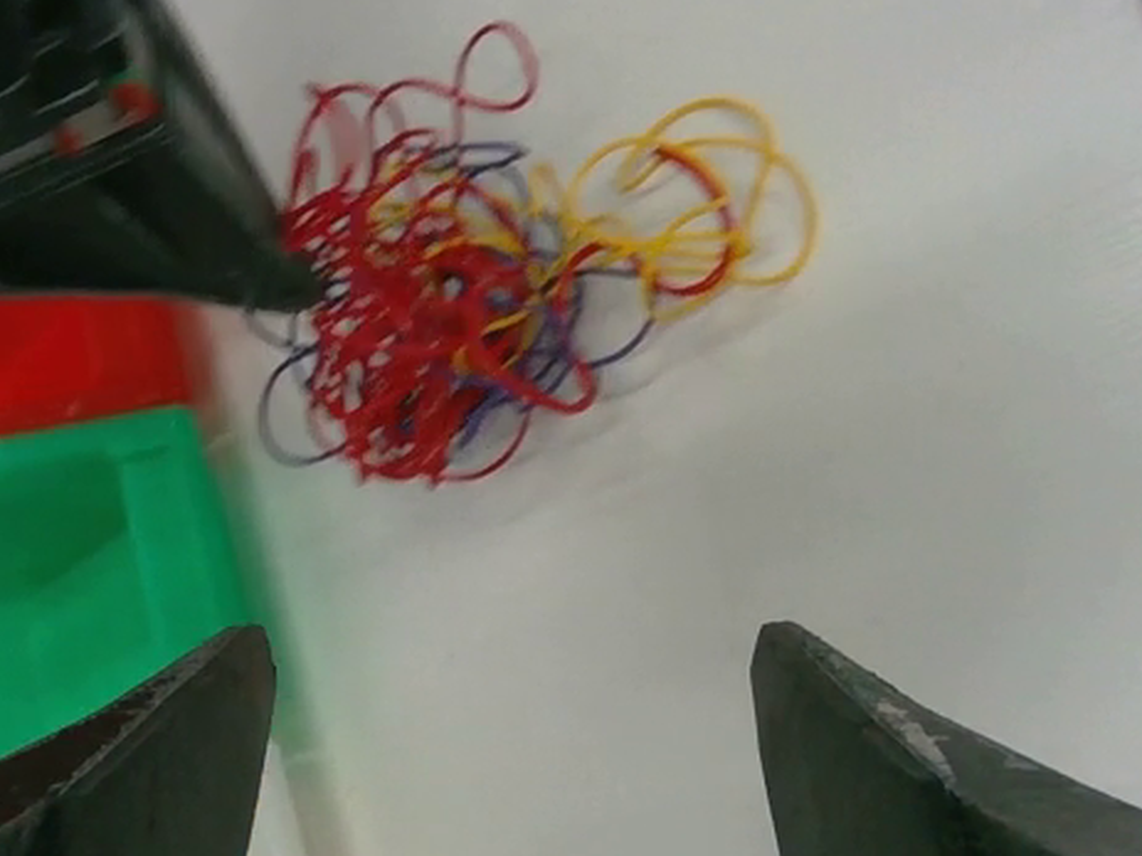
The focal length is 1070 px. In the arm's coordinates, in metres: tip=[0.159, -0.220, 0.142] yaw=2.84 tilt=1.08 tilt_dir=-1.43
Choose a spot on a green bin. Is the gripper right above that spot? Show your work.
Green bin: at (53, 576)
Spot straight below the gripper: (865, 602)
Error right in the image ≈ -0.346 m
Error up in the image ≈ 0.005 m
Image right, in the arm's axes = (cos(yaw), sin(yaw)) = (cos(2.84), sin(2.84)) = (-0.955, 0.297)
Image up, in the arm's axes = (-sin(yaw), cos(yaw)) = (-0.297, -0.955)
Move = error right × image right + error up × image up = -0.346 × (-0.955, 0.297) + 0.005 × (-0.297, -0.955) = (0.329, -0.108) m
Target = tip + move = (0.159, -0.220) + (0.329, -0.108) = (0.488, -0.328) m
Distance to move = √(0.329² + (-0.108)²) = 0.346 m
Lined up (within 0.02 m)? 0.346 ≥ 0.02, so no
